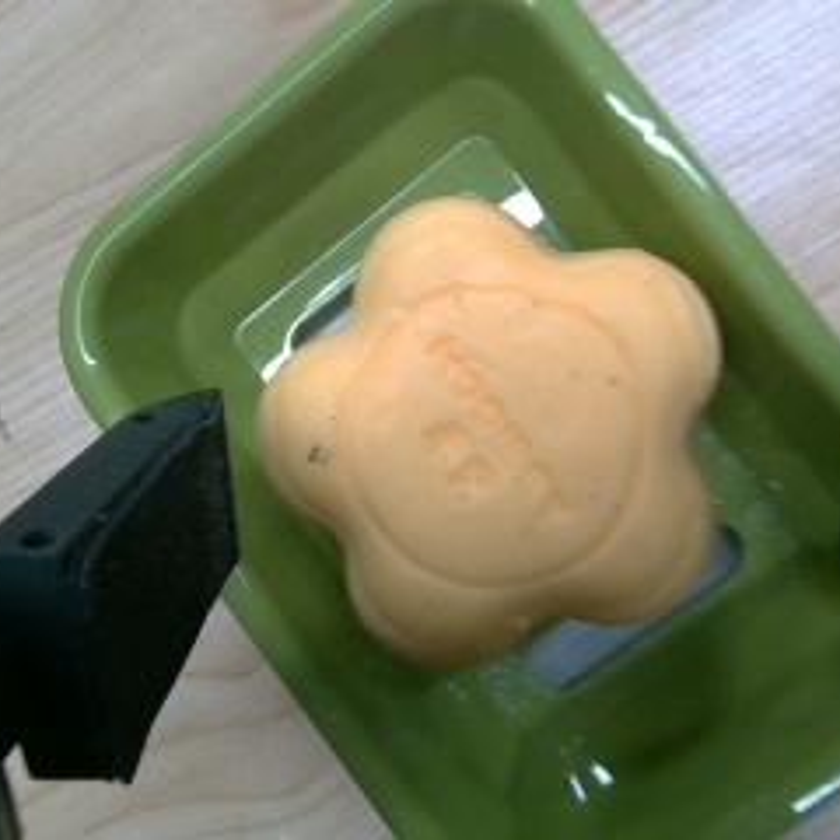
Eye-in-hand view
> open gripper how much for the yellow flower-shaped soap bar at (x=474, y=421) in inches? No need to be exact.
2
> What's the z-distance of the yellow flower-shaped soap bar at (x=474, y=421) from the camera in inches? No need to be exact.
4
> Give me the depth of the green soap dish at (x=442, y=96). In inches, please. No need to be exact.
5
